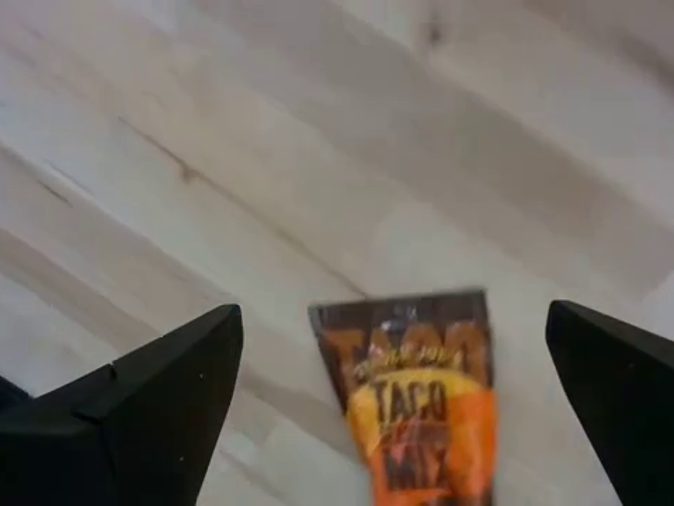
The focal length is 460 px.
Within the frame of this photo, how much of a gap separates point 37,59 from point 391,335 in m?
0.20

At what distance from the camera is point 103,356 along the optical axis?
0.850 ft

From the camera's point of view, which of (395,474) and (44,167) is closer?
(395,474)

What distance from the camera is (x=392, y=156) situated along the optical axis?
18.0cm

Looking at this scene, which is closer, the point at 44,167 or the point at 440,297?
the point at 440,297

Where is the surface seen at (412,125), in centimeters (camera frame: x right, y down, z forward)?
(2.9, -4.9, 17.4)

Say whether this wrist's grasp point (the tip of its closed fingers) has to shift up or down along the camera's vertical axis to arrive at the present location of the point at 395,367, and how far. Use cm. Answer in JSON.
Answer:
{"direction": "down", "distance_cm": 3.2}

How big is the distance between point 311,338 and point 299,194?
2.72 inches

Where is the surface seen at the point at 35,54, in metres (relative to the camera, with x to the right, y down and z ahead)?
(-0.133, -0.088, 0.207)

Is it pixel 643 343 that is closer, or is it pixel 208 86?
pixel 643 343

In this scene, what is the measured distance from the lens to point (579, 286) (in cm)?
17.7

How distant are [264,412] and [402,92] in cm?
17.2

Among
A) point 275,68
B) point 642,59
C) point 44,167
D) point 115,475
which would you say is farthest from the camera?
point 44,167

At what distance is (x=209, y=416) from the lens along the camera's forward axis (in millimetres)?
91

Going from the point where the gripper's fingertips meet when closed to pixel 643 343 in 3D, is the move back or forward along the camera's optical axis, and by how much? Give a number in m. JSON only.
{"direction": "back", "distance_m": 0.027}

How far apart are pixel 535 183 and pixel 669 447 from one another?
0.376ft

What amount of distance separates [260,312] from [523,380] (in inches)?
4.88

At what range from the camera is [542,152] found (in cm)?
16.5

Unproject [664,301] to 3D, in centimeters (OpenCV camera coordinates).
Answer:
(12.8, 1.9, 17.0)

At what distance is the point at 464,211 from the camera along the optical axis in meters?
0.18

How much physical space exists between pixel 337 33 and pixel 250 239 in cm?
9.5

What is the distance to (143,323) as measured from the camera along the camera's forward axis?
24.3cm

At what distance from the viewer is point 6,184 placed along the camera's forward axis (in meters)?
0.24

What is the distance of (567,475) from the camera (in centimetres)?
20.6

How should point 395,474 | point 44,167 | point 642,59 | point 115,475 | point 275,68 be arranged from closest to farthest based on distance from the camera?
point 115,475 → point 642,59 → point 275,68 → point 395,474 → point 44,167

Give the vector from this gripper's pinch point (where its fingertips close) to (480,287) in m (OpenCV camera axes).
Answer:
(0.043, -0.003, 0.080)

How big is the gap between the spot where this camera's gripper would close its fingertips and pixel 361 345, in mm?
100
